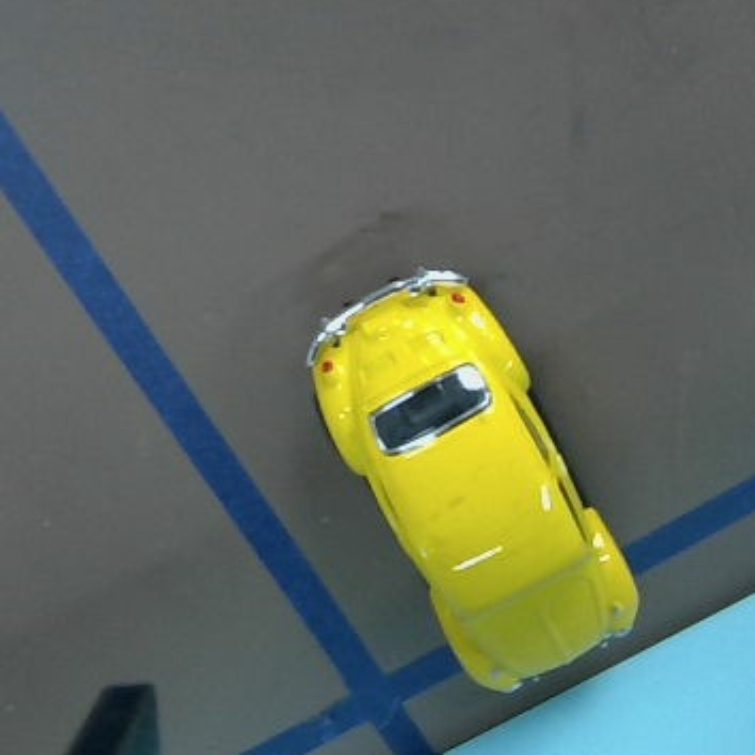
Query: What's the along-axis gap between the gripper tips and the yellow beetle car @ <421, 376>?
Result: 5.5 cm
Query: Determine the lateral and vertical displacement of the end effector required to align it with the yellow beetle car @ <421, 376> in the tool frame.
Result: 0.3 cm left, then 4.5 cm up
